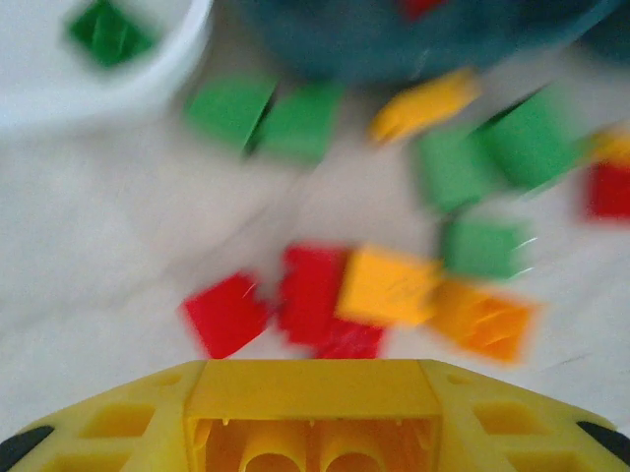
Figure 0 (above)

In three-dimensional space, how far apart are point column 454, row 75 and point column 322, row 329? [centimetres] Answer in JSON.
{"estimate_cm": 13.2}
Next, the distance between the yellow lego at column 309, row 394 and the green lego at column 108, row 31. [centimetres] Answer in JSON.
{"estimate_cm": 18.1}
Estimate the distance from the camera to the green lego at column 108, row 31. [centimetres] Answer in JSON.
{"estimate_cm": 17.1}
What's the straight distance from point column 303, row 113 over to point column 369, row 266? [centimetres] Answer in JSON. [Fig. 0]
{"estimate_cm": 7.5}
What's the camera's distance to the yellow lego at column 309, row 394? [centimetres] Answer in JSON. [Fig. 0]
{"estimate_cm": 7.2}
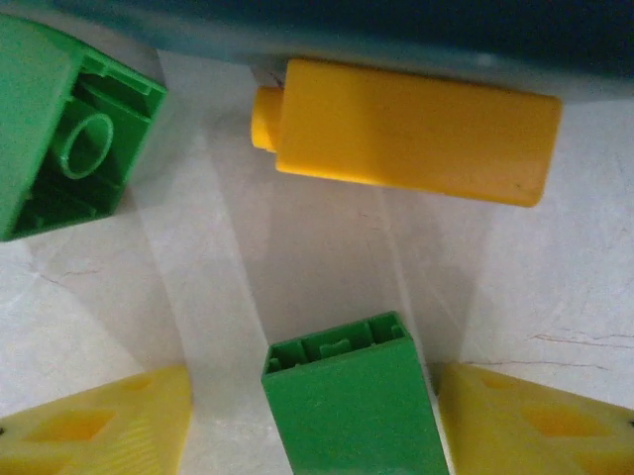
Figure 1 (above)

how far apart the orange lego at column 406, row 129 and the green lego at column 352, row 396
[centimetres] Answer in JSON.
{"estimate_cm": 5.3}
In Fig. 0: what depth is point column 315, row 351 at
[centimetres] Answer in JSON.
{"estimate_cm": 19.7}
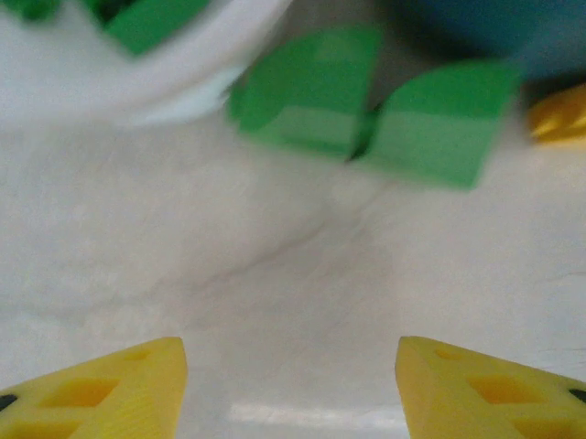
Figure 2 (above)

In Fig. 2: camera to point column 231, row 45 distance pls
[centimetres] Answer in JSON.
{"estimate_cm": 11.5}
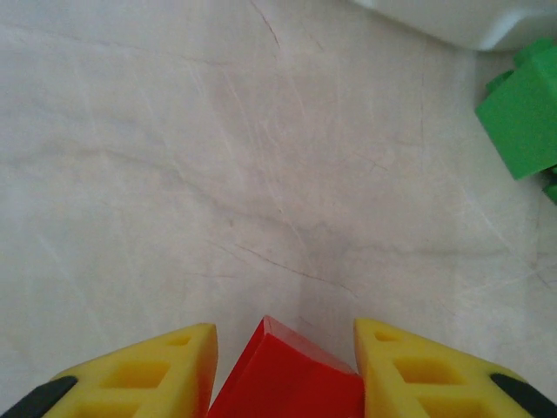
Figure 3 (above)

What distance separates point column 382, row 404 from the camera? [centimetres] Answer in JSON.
{"estimate_cm": 6.2}
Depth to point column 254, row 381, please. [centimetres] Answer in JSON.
{"estimate_cm": 7.7}
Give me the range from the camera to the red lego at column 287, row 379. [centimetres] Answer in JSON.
{"estimate_cm": 7.6}
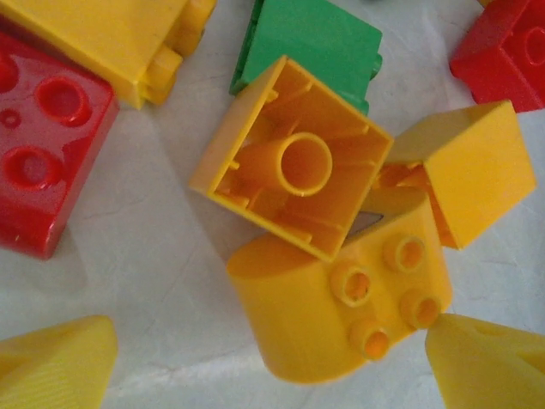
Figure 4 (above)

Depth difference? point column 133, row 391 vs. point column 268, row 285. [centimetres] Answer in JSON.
{"estimate_cm": 2.3}
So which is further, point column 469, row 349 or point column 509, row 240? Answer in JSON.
{"estimate": "point column 509, row 240"}
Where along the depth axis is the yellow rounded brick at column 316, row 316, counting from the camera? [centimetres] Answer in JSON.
{"estimate_cm": 7.9}
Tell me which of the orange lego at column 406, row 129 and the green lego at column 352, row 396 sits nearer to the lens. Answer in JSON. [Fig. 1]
{"estimate": "orange lego"}
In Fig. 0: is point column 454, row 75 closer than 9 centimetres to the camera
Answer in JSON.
{"estimate": false}
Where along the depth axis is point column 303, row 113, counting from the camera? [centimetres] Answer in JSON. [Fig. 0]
{"estimate_cm": 17.2}
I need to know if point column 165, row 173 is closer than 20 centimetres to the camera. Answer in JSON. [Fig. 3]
{"estimate": true}
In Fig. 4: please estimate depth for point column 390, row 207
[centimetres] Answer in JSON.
{"estimate_cm": 9.3}
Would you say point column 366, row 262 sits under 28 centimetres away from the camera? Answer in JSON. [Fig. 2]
{"estimate": true}
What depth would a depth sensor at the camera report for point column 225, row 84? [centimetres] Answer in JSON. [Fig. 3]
{"estimate_cm": 13.1}
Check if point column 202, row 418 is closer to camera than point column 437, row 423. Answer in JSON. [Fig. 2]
{"estimate": false}
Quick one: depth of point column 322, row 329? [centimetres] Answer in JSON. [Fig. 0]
{"estimate_cm": 17.5}
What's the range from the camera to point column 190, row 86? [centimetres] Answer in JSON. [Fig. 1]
{"estimate_cm": 8.2}
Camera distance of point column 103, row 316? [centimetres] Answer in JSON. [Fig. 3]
{"estimate_cm": 12.0}
